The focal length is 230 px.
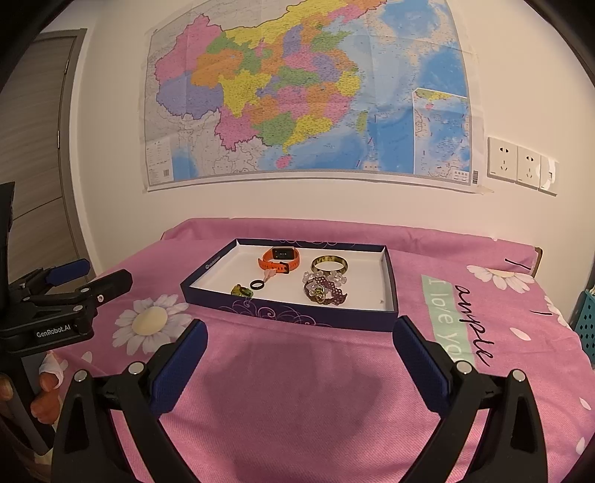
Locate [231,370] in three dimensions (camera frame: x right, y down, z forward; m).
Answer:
(-0.070, 0.118, 0.208)

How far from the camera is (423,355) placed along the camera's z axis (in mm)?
74

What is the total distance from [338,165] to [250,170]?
0.683 feet

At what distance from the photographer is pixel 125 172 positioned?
0.643m

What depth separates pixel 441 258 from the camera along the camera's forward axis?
0.422 m

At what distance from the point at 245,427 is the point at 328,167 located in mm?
465

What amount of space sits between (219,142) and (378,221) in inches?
16.87

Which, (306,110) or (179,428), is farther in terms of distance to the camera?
(306,110)

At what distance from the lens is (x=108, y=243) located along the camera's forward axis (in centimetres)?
87.7

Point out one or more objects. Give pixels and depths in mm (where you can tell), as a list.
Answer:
- black ring [256,285]
- shallow dark blue box [290,312]: 268 mm
- purple bead bracelet [327,291]
- yellow-brown bangle [329,264]
- orange watch [279,259]

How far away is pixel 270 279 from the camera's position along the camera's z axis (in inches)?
14.51

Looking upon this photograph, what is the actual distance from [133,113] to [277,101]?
1.889 feet

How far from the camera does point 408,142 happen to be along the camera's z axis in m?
0.380

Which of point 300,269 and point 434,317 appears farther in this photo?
point 300,269

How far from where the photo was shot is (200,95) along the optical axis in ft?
1.477

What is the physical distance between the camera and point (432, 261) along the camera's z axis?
0.378 meters

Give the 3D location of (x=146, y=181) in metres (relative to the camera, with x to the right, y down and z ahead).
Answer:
(-0.524, -0.261, 0.623)

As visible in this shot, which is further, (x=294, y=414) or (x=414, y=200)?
(x=414, y=200)
